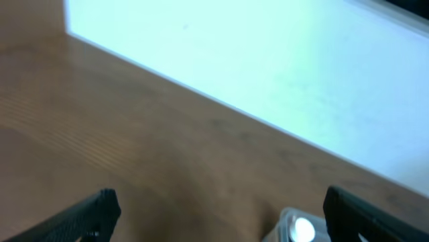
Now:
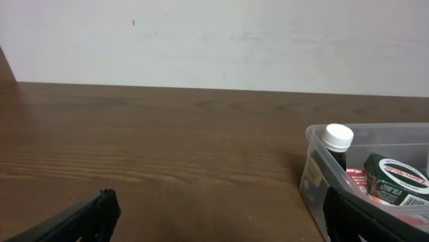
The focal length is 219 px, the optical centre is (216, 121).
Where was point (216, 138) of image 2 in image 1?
[214, 166]
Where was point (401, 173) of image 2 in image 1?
out of view
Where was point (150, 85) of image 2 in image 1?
[178, 83]
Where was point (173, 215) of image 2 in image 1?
[156, 228]
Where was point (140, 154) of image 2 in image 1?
[148, 158]
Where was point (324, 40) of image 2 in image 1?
[347, 110]
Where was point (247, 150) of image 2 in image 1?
[235, 189]
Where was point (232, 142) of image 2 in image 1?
[226, 175]
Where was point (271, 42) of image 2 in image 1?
[299, 92]
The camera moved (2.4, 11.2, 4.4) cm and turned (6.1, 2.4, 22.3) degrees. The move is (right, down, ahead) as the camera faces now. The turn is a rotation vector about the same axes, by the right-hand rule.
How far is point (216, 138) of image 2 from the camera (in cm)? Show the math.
Same point in image 1: (214, 166)
Lens distortion: small
Corrected for the turn = (214, 166) rotated by (-6.1, -2.4, -22.3) degrees = (227, 189)
Parallax in y = 189 − 138 = 51 px
Pixels from centre = 189 − 121 = 68 px
Depth = (focal length × move down − pixels from centre × move ahead) / parallax = (219 × 11.2 − 68 × 4.4) / 51 = (2452.8 − 299.2) / 51 = 2153.6 / 51 = 42.2 cm
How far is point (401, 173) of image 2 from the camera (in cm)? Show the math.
Same point in image 1: out of view, so can't triangulate
Estimated depth ≈ 26.3 cm
